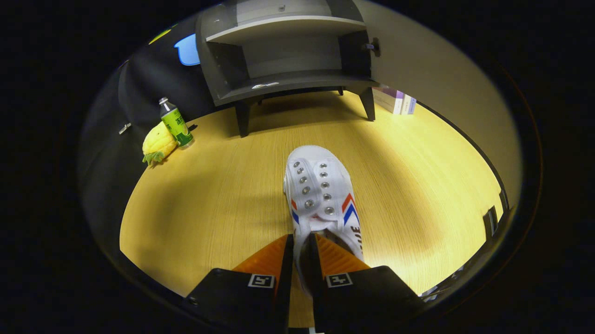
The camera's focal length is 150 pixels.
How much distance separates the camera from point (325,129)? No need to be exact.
28 centimeters
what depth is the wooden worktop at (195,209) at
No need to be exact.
19 centimeters
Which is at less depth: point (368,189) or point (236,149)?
point (368,189)
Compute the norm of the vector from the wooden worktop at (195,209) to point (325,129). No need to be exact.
28 centimeters
